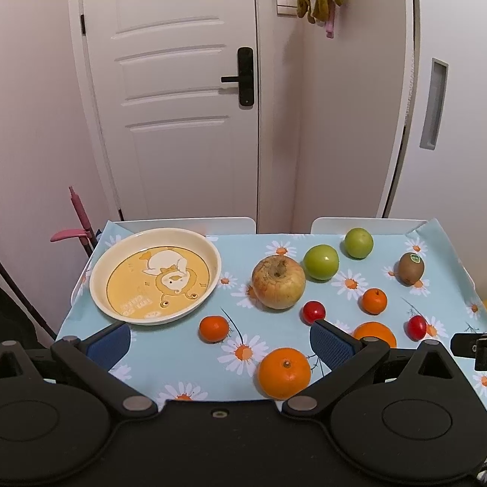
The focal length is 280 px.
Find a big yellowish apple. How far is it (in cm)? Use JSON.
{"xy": [278, 282], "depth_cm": 34.8}
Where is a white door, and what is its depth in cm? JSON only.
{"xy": [178, 112], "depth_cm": 114.5}
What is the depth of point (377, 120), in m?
0.489
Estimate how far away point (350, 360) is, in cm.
7.8
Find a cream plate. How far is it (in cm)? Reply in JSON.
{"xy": [99, 269], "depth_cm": 41.9}
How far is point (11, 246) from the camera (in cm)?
71.7
